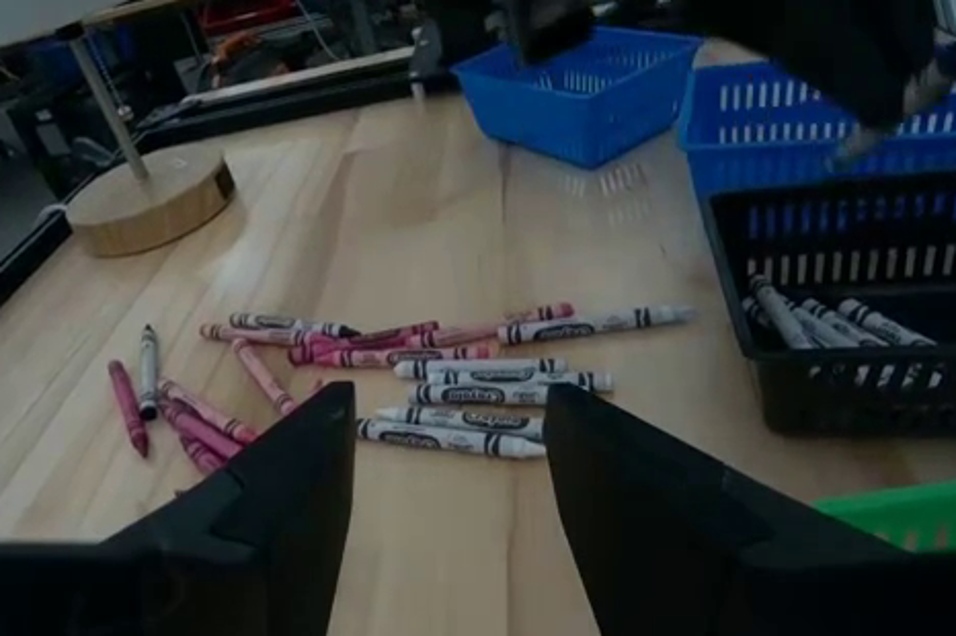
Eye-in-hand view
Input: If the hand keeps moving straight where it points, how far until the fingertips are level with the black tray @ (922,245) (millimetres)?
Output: Roughly 177 mm.
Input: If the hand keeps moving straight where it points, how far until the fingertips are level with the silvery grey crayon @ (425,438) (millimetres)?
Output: Roughly 152 mm.
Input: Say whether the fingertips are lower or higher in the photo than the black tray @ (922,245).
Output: In the photo, the fingertips appear lower than the black tray @ (922,245).
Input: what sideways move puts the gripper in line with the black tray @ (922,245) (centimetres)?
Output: About 21.4 cm to the right.
